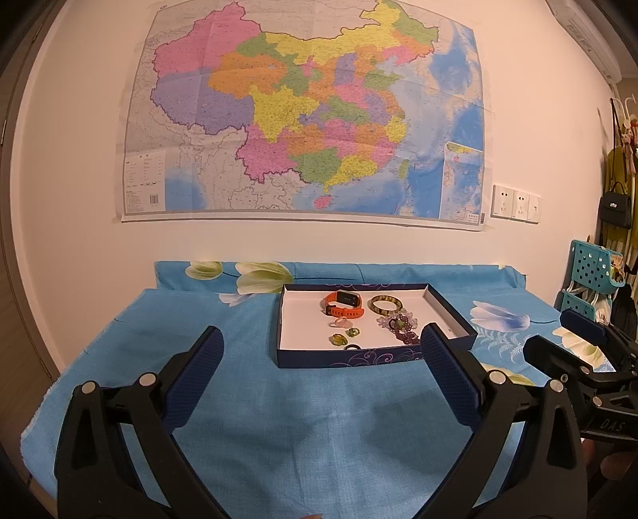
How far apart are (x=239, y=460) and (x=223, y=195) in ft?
1.53

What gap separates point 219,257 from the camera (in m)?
0.51

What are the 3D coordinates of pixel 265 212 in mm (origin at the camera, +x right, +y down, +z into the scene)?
(-115, -93, 494)

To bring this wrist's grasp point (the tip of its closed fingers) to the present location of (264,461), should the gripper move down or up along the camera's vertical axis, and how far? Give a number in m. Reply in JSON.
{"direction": "down", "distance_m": 0.148}

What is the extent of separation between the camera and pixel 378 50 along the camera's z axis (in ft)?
1.30

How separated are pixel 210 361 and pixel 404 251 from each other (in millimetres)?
520

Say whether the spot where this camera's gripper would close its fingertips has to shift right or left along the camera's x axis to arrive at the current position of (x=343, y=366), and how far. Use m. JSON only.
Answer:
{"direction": "right", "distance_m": 0.029}

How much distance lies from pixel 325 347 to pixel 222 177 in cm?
38.5

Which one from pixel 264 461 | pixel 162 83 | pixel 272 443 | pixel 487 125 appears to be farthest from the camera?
pixel 487 125

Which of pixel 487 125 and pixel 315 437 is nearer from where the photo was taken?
pixel 315 437

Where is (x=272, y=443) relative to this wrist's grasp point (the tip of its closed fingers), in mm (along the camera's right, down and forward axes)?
(-46, 141, 49)

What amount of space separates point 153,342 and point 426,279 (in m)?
0.56

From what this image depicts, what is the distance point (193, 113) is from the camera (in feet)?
1.35

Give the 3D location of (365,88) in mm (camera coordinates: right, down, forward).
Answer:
(95, -357, 426)

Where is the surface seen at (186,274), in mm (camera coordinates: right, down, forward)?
(-301, 38, 489)

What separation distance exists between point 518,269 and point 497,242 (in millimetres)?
162

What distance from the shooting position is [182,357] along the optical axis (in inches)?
3.03

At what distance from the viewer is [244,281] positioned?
1.654 feet

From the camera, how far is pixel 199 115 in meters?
0.41

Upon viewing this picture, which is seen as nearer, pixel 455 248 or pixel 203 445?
pixel 203 445

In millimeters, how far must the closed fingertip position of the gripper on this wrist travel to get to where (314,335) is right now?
241

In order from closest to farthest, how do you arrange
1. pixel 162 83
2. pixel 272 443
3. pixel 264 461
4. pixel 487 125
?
pixel 264 461
pixel 272 443
pixel 162 83
pixel 487 125

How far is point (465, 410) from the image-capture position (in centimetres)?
6.2

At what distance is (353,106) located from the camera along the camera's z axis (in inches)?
17.21

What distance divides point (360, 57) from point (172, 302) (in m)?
0.64

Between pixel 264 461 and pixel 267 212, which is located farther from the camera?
pixel 267 212

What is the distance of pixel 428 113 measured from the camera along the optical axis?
1.479 feet
